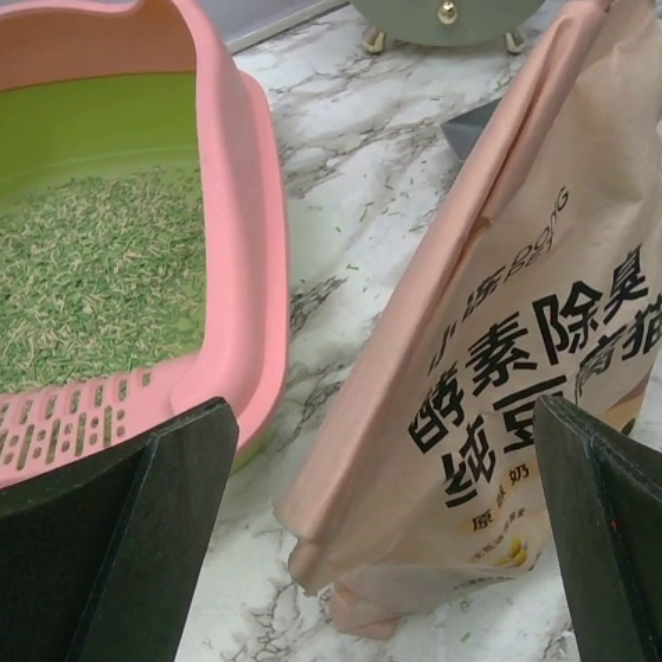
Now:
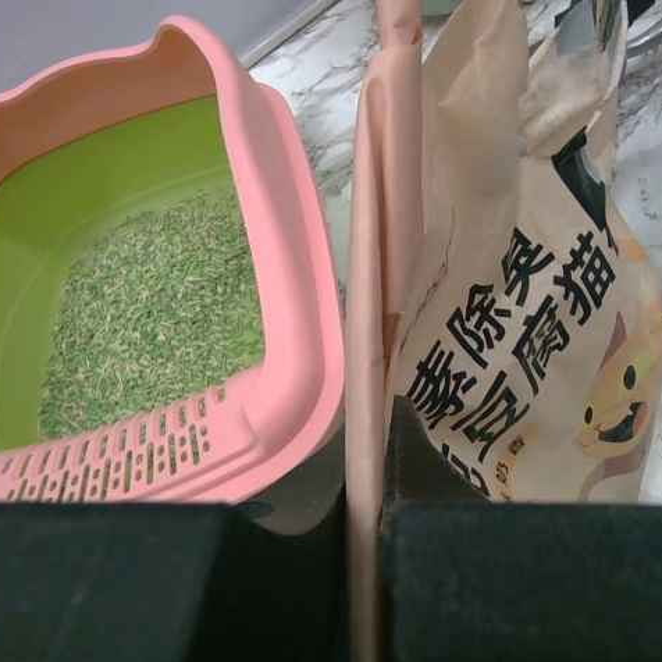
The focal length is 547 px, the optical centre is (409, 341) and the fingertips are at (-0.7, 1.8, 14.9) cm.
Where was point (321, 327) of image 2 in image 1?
[265, 327]
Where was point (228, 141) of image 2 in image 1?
[200, 120]
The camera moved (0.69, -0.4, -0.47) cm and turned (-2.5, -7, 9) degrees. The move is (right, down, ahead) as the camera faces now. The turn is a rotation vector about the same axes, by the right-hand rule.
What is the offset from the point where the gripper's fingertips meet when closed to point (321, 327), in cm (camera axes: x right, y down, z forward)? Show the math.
Same point in image 1: (265, 327)
Lens distortion: small, but the shift is too small to rely on once the turn is undone
Depth by eye ~ 31.5 cm
Right of the camera = (x - centre x) * depth / focal length = (321 - 409) * 31.5 / 547 = -5.1 cm
Down from the camera = (y - centre y) * depth / focal length = (327 - 341) * 31.5 / 547 = -0.8 cm
From the fingertips = (right, down, depth) - fingertips = (-5.1, -0.8, 31.5) - (-0.7, 1.8, 14.9) = (-4.4, -2.6, 16.6) cm
Between the fingers? no
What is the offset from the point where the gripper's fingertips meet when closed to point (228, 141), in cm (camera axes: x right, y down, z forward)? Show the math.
Same point in image 1: (200, 120)
Lens distortion: small, but the shift is too small to rely on once the turn is undone
Depth by eye ~ 31.9 cm
Right of the camera ~ -10.7 cm
Down from the camera ~ -11.8 cm
From the fingertips = (right, down, depth) - fingertips = (-10.7, -11.8, 31.9) - (-0.7, 1.8, 14.9) = (-10.0, -13.6, 17.0) cm
Between the fingers? no
